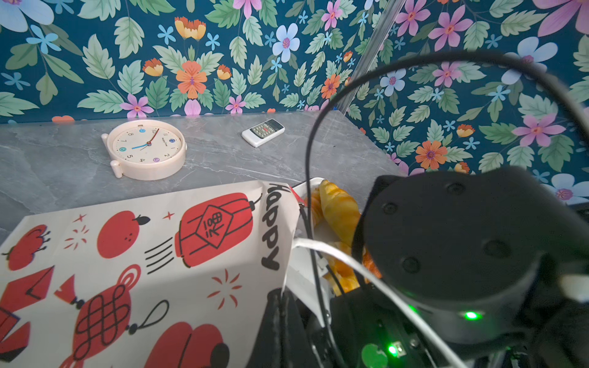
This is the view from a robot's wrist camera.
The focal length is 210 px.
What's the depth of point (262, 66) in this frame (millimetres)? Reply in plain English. The photo places point (262, 66) at a depth of 570 mm.
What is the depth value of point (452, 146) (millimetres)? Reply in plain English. The distance between the lens and point (452, 146) is 608 mm.
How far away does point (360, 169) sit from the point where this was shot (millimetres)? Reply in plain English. Relative to the camera, point (360, 169) sits at a depth of 606 mm.
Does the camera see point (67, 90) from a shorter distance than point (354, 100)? yep
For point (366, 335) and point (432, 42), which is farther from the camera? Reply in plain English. Of the two, point (366, 335) and point (432, 42), the farther is point (432, 42).
